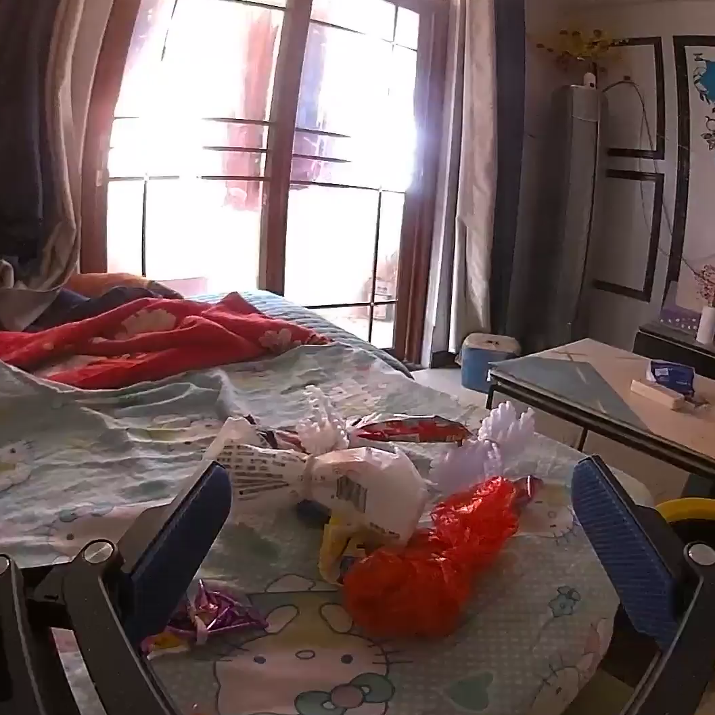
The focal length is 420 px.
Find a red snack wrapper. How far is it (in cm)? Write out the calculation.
Pixel: (417, 431)
Edge pixels: (354, 428), (469, 430)
Apparent size = √((469 - 354)² + (430 - 428)²) = 115 px
Physical size ≈ 9.8 cm
Depth = focal length × physical size / apparent size = 420 × 9.8 / 115 = 35.8 cm
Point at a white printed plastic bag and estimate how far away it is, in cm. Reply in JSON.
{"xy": [356, 485], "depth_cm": 24.6}
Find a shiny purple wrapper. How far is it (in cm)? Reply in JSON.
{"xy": [220, 617], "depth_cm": 18.6}
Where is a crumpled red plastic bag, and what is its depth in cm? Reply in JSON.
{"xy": [430, 566], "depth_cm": 20.7}
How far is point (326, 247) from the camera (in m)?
2.012
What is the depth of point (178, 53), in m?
1.246
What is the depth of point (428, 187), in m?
2.139
